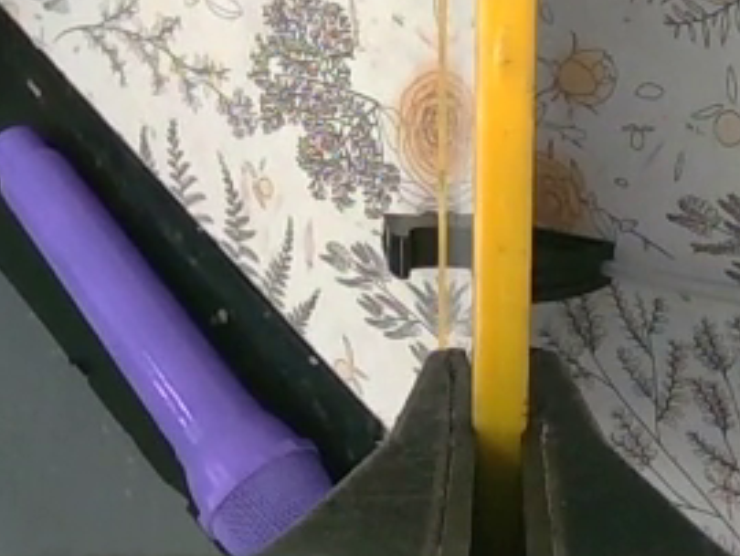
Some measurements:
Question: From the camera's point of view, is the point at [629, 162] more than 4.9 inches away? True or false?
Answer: true

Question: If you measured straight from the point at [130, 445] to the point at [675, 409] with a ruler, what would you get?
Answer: approx. 11 inches

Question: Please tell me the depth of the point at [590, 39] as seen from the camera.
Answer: approx. 12 inches

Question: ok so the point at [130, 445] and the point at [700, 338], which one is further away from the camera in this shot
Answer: the point at [130, 445]

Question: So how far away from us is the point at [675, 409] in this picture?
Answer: approx. 12 inches

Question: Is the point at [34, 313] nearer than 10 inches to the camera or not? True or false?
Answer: false

